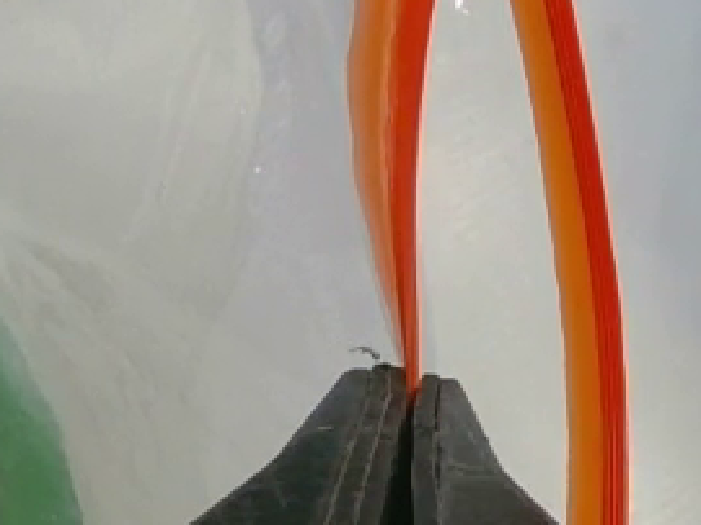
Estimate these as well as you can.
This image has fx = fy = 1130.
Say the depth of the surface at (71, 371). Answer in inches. 13.4 inches
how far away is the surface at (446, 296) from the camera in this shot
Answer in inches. 15.6 inches
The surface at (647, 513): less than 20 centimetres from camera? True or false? false
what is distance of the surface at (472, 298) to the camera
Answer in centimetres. 40.1 centimetres
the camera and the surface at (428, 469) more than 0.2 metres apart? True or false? false
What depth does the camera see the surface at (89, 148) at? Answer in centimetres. 36.3 centimetres
